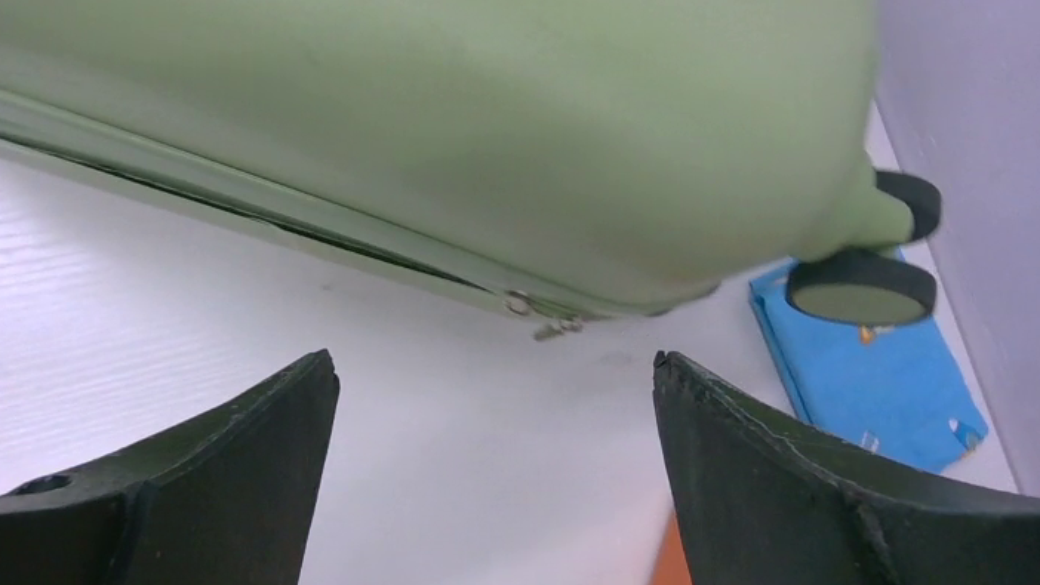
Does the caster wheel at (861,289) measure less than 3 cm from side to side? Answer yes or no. No
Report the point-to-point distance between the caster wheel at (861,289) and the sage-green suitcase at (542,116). Straight line: 14.8 cm.
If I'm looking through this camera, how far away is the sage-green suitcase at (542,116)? The depth is 17.9 cm.
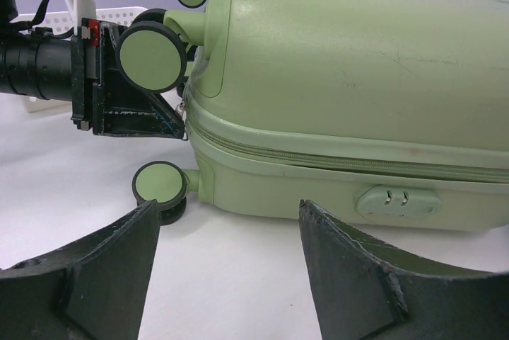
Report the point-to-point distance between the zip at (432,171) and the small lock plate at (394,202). Straight line: 4.1 cm.
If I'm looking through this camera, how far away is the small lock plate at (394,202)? The depth is 28.6 cm.
